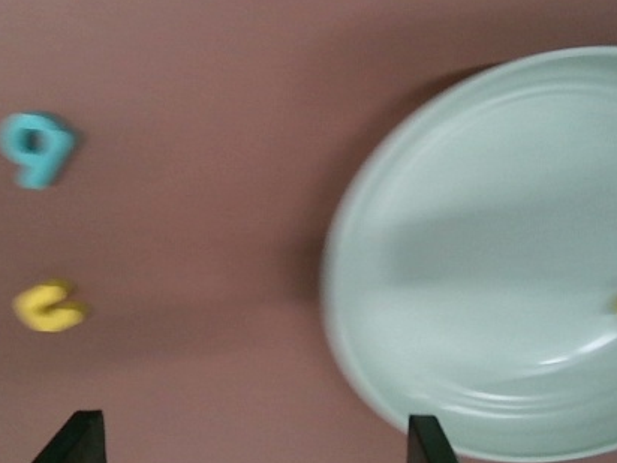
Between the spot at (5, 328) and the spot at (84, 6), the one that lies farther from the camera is the spot at (5, 328).
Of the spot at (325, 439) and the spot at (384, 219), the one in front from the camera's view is the spot at (384, 219).
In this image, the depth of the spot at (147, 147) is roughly 253mm.
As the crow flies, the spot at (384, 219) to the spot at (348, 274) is 29mm.
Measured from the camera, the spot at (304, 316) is 287mm away.
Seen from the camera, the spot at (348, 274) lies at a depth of 257mm.
